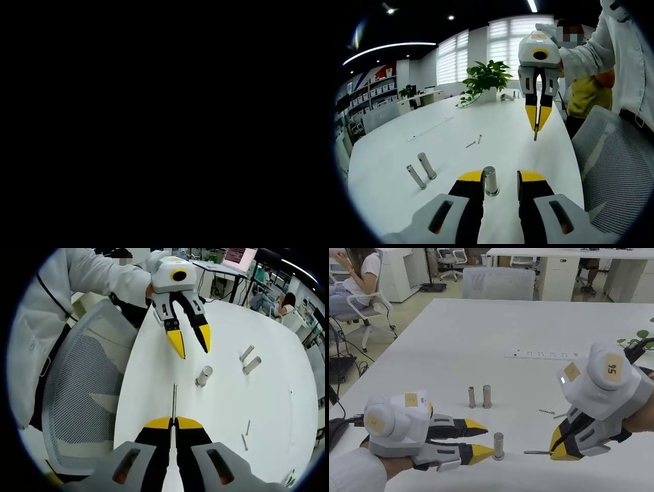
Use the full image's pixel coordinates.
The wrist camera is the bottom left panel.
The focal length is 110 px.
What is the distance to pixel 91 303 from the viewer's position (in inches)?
41.66

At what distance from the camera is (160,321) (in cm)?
16.8

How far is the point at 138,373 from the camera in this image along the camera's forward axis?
0.258 metres

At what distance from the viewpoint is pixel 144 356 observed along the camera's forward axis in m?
0.278

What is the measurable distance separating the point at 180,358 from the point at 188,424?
0.199m

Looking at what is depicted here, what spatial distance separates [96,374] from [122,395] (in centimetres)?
9.4

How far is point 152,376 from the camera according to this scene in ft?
0.827

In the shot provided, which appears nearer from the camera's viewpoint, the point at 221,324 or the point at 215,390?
the point at 215,390

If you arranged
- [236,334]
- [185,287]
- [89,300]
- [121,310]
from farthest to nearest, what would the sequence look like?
1. [89,300]
2. [121,310]
3. [236,334]
4. [185,287]

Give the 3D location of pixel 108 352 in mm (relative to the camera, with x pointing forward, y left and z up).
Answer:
(275, 176, 53)

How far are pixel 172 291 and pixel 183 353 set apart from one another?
119 mm

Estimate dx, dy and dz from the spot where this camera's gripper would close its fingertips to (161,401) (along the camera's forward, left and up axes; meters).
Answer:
(0.100, 0.020, -0.005)

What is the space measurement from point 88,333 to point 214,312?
0.445 metres

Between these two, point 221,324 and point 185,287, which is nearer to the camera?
point 185,287

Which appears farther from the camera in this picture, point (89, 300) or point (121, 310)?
point (89, 300)

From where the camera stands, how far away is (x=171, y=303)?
174 millimetres

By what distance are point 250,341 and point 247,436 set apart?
1.015 ft

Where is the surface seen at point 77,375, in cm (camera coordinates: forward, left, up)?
(17.9, 20.8, -1.1)

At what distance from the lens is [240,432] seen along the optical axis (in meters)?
0.177

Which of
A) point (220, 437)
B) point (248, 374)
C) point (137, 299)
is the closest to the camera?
point (220, 437)

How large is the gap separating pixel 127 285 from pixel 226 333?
32.4 cm

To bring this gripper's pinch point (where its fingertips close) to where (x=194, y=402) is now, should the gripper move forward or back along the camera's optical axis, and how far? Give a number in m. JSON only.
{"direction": "forward", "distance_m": 0.095}

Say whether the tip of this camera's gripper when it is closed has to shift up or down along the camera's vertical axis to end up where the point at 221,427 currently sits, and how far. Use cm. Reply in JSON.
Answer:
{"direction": "down", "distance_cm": 6.1}

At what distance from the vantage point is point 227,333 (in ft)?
1.013

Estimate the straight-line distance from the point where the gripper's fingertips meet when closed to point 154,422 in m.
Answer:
0.045

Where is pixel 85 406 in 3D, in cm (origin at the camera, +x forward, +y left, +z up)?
(19.0, 20.2, -8.7)

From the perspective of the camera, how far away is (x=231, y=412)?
0.203m
